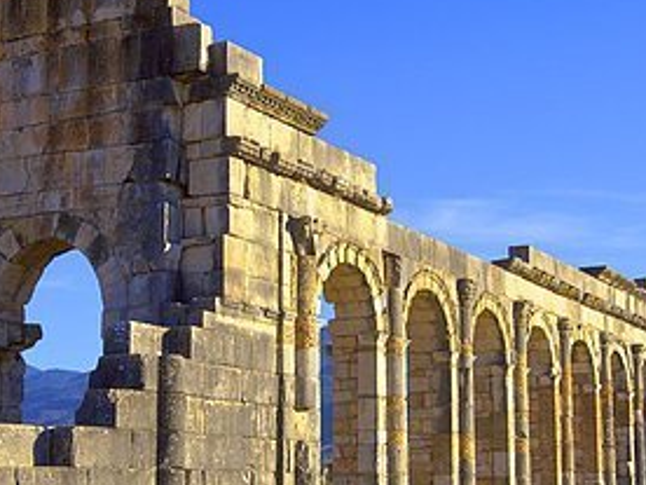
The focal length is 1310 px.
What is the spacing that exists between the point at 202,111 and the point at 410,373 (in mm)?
7036

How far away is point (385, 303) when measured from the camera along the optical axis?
56.5 ft

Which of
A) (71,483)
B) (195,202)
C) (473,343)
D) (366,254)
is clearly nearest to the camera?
(71,483)

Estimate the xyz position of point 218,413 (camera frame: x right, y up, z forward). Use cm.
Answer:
(-106, -174, 1333)

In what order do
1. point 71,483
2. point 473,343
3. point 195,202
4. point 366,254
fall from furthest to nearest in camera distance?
point 473,343
point 366,254
point 195,202
point 71,483

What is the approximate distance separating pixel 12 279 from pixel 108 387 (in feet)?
12.2

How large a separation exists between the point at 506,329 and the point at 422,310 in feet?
9.42

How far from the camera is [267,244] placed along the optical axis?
48.1 ft

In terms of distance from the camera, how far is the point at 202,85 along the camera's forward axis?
14.3m

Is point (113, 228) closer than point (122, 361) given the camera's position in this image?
No

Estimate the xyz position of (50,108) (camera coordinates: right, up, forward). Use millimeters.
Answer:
(-3112, 1520, 15080)

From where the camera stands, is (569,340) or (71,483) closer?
(71,483)

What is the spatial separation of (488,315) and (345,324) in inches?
187

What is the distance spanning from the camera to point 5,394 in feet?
50.2

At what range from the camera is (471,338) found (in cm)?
1981

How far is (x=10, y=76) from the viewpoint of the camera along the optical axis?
15416 millimetres

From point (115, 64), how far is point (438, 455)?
7949 millimetres

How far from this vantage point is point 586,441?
86.7ft

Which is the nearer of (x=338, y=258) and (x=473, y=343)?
(x=338, y=258)

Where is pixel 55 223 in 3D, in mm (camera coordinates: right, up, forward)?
(-3014, 208, 14818)

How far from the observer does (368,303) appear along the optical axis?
55.5 ft

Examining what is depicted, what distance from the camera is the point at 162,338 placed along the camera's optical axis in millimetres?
12838

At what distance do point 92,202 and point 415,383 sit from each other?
693 cm
